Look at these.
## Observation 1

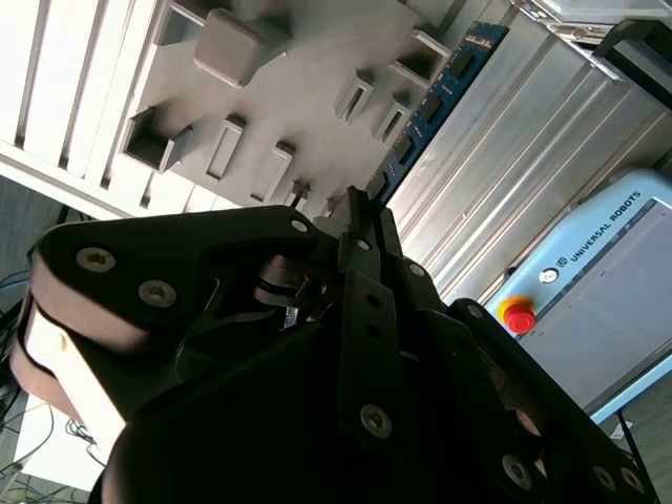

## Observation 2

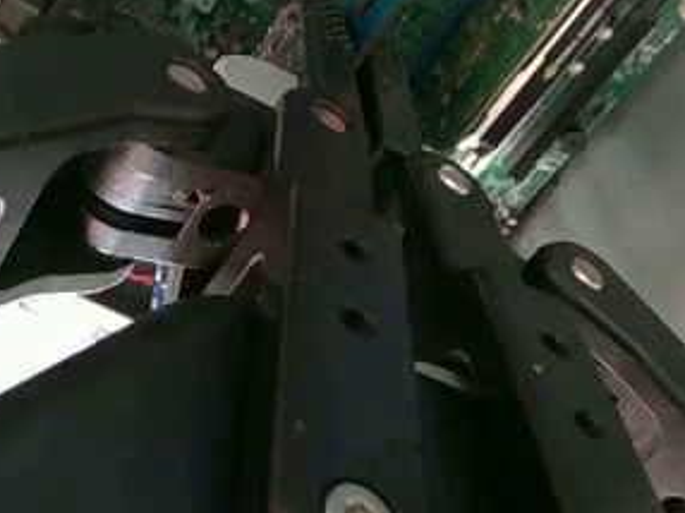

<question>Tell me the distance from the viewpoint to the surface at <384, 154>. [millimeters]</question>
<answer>Around 133 millimetres</answer>
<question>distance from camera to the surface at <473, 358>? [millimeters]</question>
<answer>Around 102 millimetres</answer>
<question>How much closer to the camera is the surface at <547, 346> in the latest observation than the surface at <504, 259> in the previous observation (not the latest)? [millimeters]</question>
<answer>328 millimetres</answer>
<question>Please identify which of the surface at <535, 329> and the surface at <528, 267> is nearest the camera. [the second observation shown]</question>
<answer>The surface at <535, 329></answer>
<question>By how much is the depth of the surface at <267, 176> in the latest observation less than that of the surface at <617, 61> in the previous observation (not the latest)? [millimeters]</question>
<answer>96 millimetres</answer>
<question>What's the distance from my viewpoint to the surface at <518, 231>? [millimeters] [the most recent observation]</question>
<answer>Around 439 millimetres</answer>
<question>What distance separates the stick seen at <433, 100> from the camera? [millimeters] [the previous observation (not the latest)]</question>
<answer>Around 152 millimetres</answer>
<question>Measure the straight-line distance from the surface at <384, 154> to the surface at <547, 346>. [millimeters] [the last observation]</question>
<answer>Around 43 millimetres</answer>
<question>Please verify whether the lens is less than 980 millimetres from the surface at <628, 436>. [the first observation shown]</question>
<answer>No</answer>
